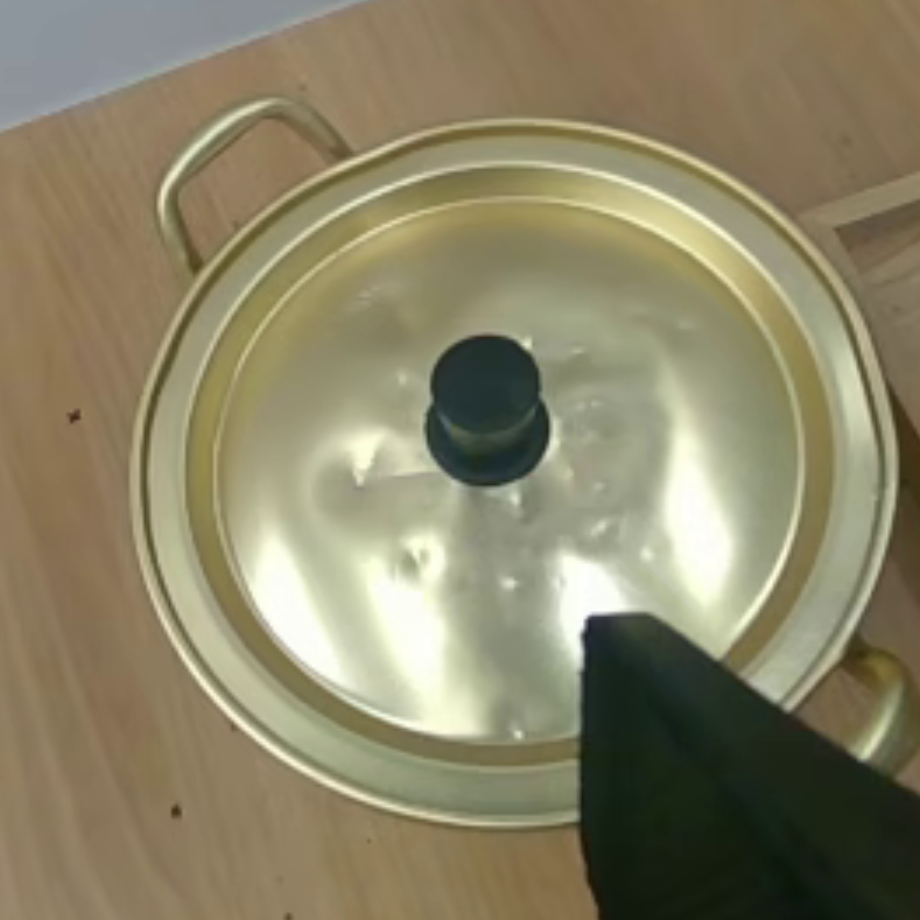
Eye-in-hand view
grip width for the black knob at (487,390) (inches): 0.9
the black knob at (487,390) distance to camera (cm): 28.2
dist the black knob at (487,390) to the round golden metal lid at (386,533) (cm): 4.2
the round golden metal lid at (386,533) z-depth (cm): 29.9
